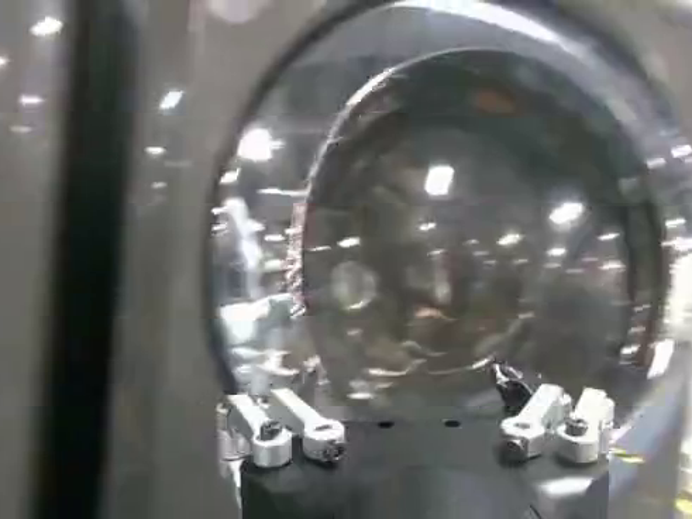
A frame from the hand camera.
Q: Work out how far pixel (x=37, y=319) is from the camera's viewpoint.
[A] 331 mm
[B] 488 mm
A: A
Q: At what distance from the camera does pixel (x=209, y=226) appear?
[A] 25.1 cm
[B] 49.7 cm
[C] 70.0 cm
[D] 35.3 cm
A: D
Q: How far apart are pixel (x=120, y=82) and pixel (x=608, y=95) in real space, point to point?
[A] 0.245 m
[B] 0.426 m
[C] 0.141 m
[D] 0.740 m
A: B
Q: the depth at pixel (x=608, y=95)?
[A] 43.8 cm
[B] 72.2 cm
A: A
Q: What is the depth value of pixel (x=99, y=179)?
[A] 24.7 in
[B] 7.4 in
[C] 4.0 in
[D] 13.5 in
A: D
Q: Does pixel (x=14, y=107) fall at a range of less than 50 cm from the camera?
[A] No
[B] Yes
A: B
